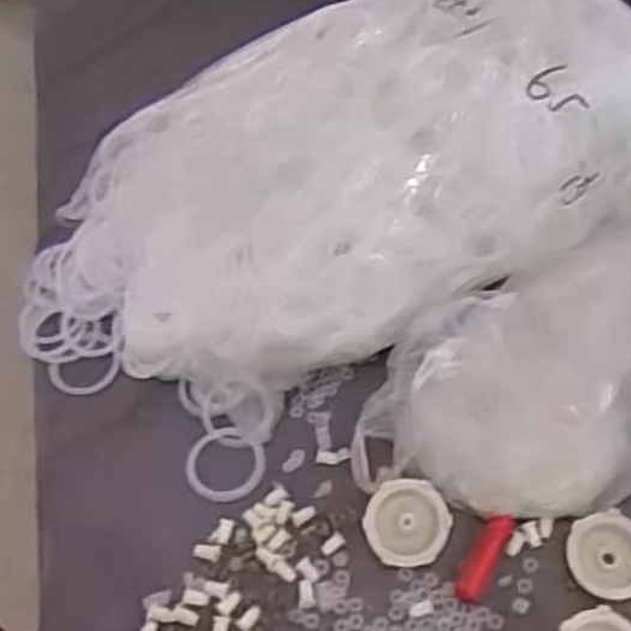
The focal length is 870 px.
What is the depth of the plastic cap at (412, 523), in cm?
57.8
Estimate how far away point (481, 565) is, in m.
0.561
